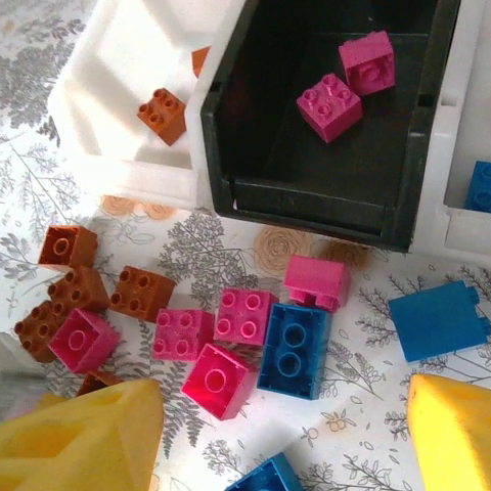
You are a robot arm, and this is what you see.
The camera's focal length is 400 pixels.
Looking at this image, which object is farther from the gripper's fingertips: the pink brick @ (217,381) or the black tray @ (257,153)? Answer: The black tray
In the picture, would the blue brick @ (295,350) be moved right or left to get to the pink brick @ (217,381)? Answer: Left
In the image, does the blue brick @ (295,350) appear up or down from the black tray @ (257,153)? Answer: Down
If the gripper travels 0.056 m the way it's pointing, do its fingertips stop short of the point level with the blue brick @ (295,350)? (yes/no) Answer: Yes
